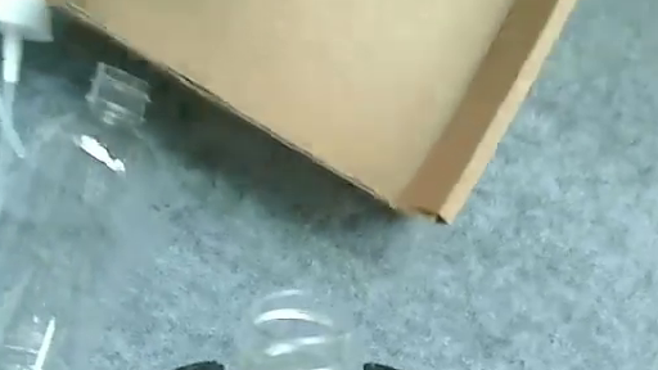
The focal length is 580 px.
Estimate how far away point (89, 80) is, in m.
0.214
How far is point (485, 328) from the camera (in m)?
0.241
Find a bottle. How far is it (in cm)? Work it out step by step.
Pixel: (36, 323)
Opposite edges: (0, 213), (118, 245)
Apparent size = sqrt((118 - 0)^2 + (245 - 213)^2) = 122 px
Real size ≈ 4.4 cm
Distance = focal length * real size / apparent size = 580 * 4.4 / 122 = 20.9 cm
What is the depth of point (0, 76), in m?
0.210
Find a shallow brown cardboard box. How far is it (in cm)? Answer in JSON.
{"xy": [392, 67], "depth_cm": 22.2}
